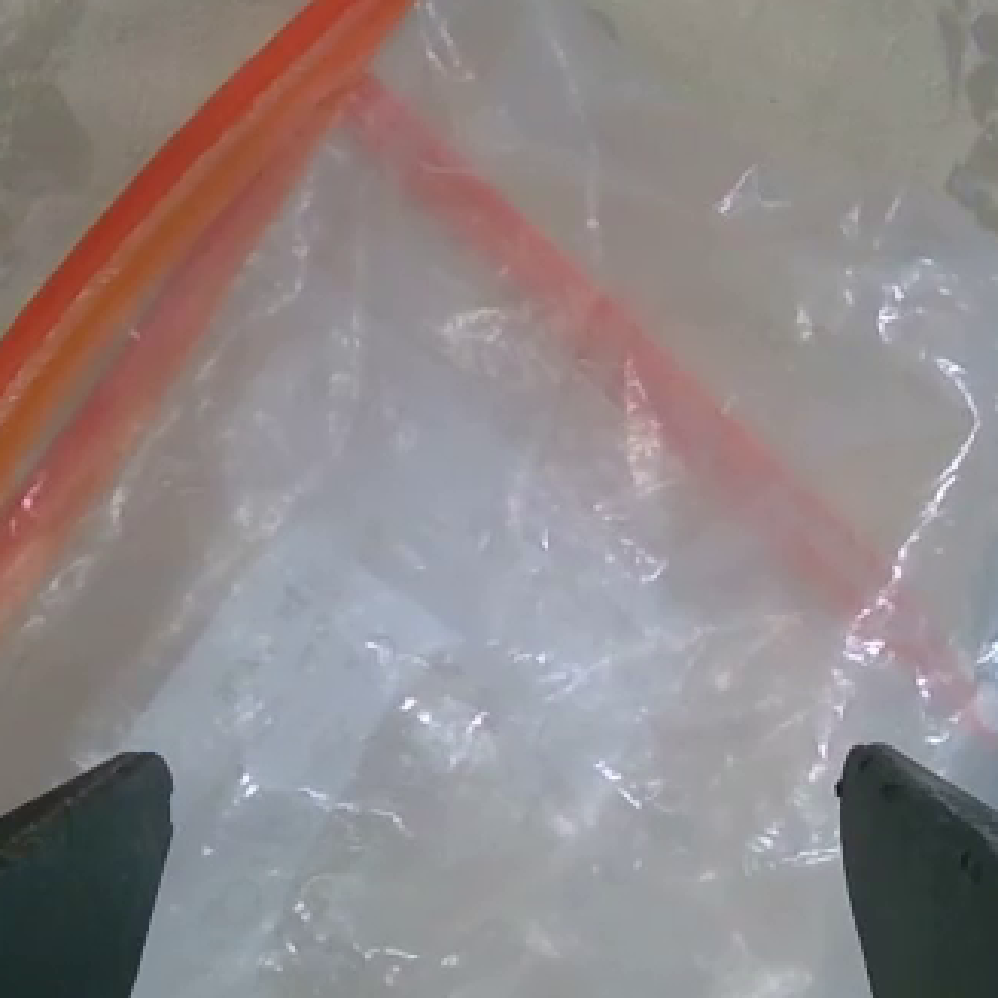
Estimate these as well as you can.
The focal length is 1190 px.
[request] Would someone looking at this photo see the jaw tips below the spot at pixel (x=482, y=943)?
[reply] No.
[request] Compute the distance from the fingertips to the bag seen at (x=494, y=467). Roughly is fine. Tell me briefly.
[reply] Distance from the fingertips to the bag: 5 inches.
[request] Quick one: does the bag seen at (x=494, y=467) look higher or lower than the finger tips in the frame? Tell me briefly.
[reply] The bag seen at (x=494, y=467) is higher in the frame.
